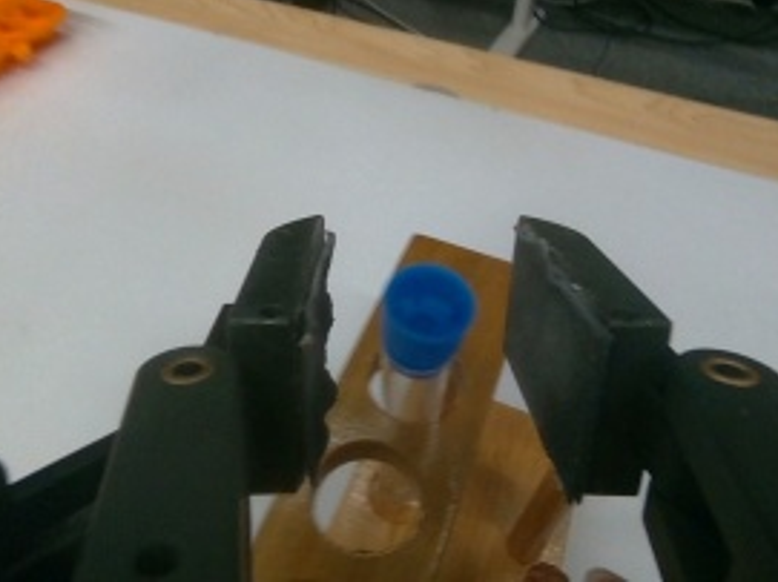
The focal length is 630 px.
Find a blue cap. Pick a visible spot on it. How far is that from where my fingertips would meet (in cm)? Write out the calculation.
Where the fingertips would meet: at (407, 273), depth ≈ 11.2 cm
Blue cap: at (429, 296), depth ≈ 11.0 cm
Ahead = object depth - fingertip depth = 11.0 - 11.2 = -0.2 cm
Right of the fingertips ≈ 0.4 cm
Down from the fingertips ≈ 0.4 cm
Total distance = sqrt(ahead^2 + right^2 + down^2) = sqrt((-0.2)^2 + 0.4^2 + 0.4^2) = 0.6 cm
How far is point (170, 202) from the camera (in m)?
0.31
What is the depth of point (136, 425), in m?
0.06
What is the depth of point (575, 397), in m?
0.08
